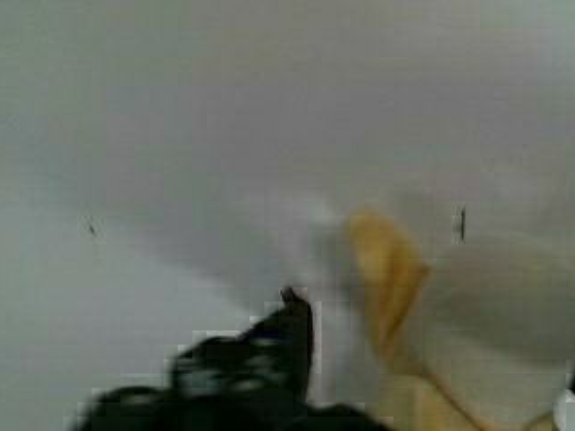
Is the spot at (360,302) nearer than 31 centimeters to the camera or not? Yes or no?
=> yes
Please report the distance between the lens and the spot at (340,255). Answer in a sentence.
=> From the viewpoint of this photo, the spot at (340,255) is 17.3 centimeters away.
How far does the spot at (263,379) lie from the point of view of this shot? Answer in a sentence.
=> In camera coordinates, the spot at (263,379) has a depth of 10.4 centimeters.
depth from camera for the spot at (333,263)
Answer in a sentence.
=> Relative to the camera, the spot at (333,263) sits at a depth of 17.4 centimeters.
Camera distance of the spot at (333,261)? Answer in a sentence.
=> Relative to the camera, the spot at (333,261) sits at a depth of 17.4 centimeters.
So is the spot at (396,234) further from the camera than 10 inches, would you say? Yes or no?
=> no
